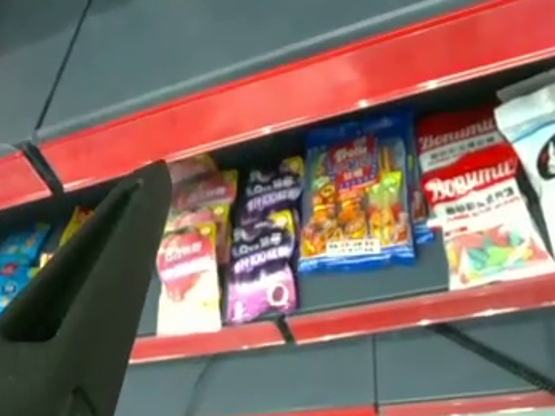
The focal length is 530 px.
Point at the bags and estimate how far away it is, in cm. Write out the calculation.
Pixel: (356, 212)
Endpoints: (305, 192), (408, 191)
Size in pixels = sqrt((408 - 305)^2 + (192 - 191)^2) = 103 px
True size ≈ 15.1 cm
Distance = focal length * true size / size in pixels = 530 * 15.1 / 103 = 77.7 cm
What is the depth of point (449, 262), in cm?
65.9
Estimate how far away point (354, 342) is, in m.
1.077
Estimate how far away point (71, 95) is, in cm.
42.1
